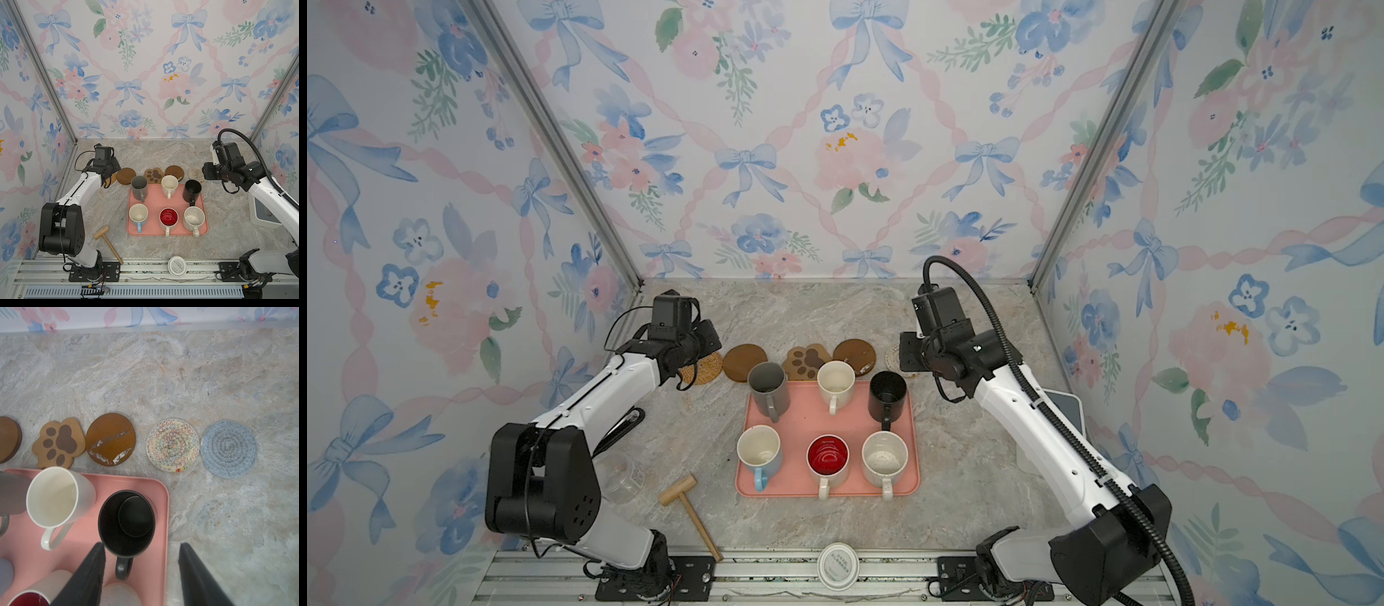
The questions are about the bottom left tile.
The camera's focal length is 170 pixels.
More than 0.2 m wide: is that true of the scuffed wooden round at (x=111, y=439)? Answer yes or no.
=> no
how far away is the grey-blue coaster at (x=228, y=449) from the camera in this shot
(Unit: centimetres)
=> 33.0
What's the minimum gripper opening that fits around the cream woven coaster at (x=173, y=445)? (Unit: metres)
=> 0.106
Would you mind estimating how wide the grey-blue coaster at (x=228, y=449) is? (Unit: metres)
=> 0.106
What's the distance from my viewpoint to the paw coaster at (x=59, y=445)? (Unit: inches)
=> 14.9
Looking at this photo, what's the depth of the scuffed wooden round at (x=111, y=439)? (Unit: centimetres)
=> 36.2
